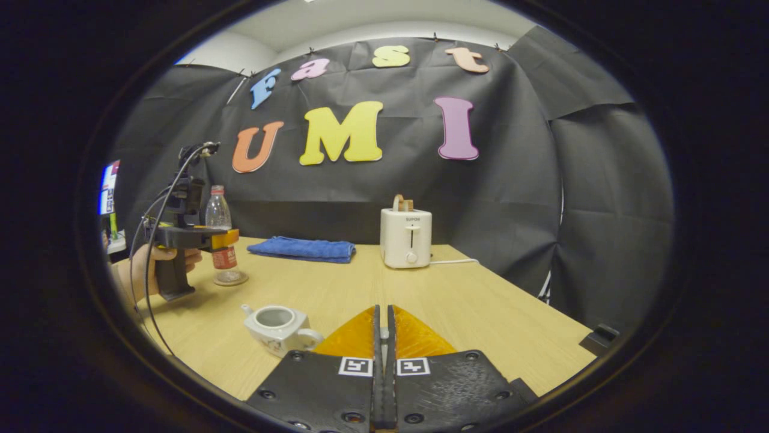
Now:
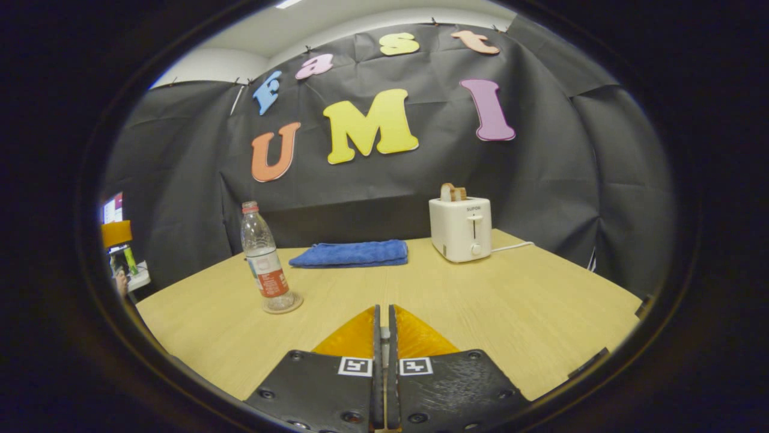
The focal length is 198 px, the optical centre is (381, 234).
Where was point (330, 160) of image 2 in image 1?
[301, 161]
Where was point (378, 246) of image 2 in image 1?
[328, 244]
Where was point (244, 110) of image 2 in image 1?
[240, 102]
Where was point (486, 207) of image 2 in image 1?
[426, 219]
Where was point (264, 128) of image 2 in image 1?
[251, 122]
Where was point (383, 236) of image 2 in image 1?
[337, 238]
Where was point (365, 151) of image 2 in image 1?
[333, 157]
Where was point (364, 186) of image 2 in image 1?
[326, 189]
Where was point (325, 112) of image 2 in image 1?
[307, 115]
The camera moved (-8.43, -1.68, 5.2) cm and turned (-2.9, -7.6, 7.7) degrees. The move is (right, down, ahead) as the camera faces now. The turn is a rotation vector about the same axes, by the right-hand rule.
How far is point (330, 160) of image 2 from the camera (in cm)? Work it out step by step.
Same point in image 1: (301, 161)
Lens distortion: too large to triangulate
Depth ≈ 72.7 cm
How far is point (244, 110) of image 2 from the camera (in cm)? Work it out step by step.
Same point in image 1: (240, 102)
Lens distortion: too large to triangulate
Depth ≈ 66.3 cm
